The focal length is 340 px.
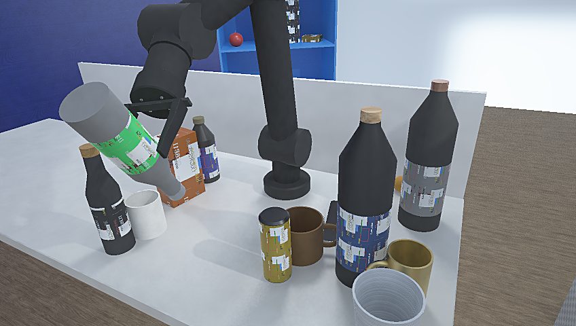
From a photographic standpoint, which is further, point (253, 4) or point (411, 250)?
point (253, 4)

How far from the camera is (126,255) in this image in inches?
27.21

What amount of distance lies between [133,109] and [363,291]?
0.439 m

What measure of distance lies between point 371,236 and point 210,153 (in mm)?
531

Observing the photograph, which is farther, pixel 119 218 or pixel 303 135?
pixel 303 135

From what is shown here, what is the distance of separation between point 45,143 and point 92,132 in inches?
44.14

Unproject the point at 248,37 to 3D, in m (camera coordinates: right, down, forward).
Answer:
(-0.204, -0.645, 1.745)

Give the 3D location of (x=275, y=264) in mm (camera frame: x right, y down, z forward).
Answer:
(-22, 175, 585)

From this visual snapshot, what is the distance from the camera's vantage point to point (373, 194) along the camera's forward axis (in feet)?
1.645

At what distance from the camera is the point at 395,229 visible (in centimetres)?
73.3

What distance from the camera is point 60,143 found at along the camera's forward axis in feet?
4.139

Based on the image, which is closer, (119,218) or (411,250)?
(411,250)

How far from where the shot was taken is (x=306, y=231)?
712 mm

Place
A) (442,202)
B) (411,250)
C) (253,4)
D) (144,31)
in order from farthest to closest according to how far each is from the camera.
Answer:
(442,202) > (253,4) > (144,31) > (411,250)

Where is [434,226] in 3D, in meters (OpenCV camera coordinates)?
(0.311, 0.135, 0.722)

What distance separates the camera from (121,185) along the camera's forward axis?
3.133 ft

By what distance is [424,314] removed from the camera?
540mm

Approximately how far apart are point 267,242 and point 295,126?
12.71 inches

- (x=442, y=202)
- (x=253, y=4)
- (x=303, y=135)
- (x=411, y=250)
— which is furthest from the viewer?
(x=303, y=135)

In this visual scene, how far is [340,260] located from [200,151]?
0.495 metres

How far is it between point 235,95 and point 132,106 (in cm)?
77.5

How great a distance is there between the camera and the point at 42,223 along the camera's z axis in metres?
0.803

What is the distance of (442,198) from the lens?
697mm
